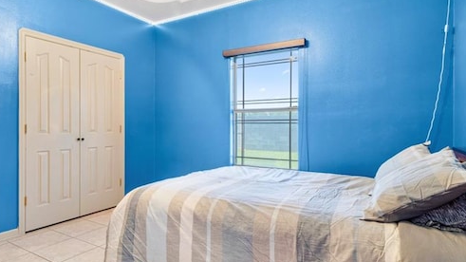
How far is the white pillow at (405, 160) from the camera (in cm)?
196.7
